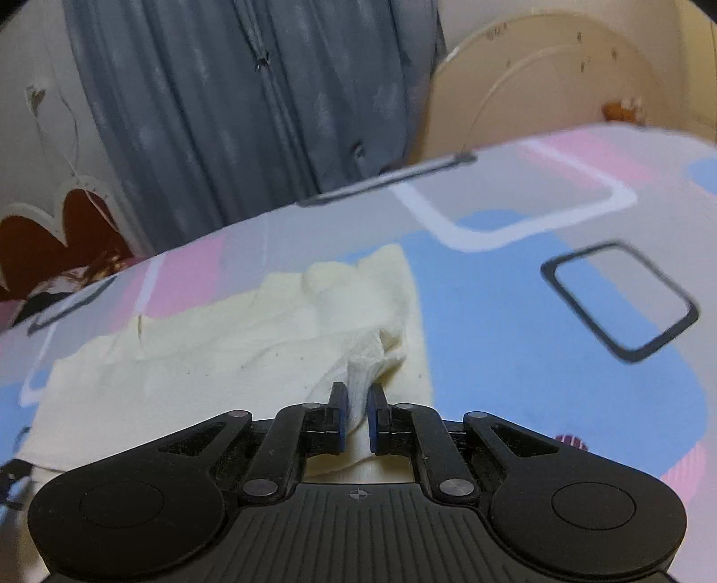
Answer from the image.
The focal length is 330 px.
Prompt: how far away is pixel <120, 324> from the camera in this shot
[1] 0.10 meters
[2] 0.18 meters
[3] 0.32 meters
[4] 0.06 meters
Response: [3]

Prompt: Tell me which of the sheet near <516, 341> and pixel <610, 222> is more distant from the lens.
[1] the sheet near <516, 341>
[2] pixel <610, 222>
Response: [2]

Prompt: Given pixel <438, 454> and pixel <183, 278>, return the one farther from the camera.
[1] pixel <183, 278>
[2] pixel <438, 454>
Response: [1]

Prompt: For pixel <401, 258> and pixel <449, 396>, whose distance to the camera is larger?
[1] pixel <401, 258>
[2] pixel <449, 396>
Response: [1]

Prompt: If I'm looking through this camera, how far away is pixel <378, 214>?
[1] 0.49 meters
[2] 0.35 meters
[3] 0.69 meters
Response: [2]

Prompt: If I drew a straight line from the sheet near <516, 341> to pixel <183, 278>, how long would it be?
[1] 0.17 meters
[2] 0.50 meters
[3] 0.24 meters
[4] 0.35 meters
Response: [4]

